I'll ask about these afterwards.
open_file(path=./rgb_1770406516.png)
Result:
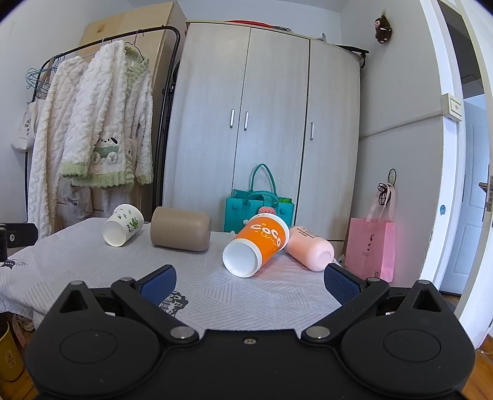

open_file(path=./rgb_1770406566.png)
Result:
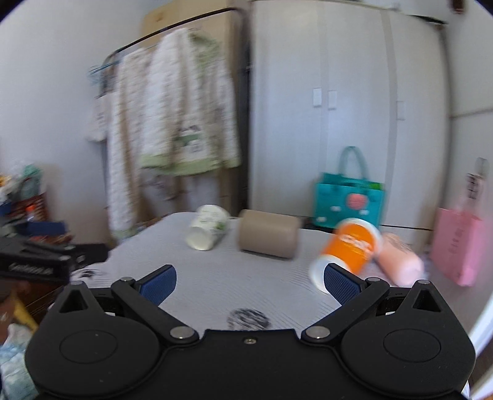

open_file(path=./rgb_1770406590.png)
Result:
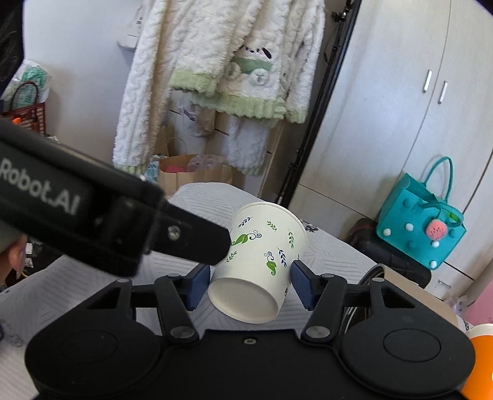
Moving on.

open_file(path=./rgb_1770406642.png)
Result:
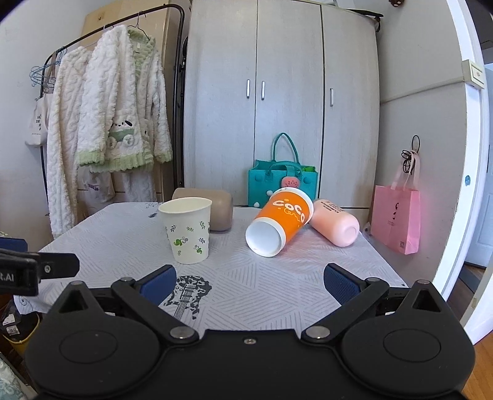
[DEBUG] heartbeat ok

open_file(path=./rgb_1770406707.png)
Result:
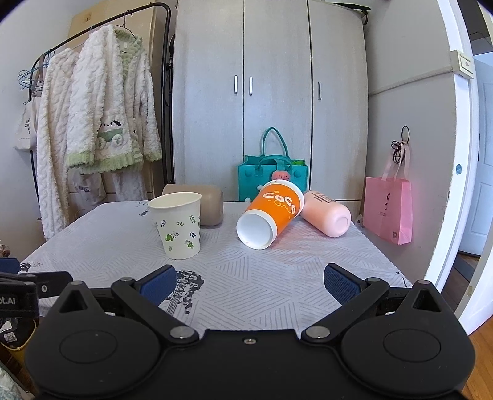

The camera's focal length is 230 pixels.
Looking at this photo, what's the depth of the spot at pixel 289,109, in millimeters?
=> Roughly 1019 millimetres.
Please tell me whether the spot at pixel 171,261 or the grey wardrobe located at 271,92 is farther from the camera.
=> The grey wardrobe located at 271,92.
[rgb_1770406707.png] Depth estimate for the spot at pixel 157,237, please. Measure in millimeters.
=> Roughly 354 millimetres.
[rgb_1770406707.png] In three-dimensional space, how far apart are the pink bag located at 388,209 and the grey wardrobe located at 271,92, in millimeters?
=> Roughly 753 millimetres.
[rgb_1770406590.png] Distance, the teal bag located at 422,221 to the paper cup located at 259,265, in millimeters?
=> Roughly 663 millimetres.
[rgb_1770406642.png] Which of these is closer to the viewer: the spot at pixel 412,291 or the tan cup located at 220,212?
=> The spot at pixel 412,291.
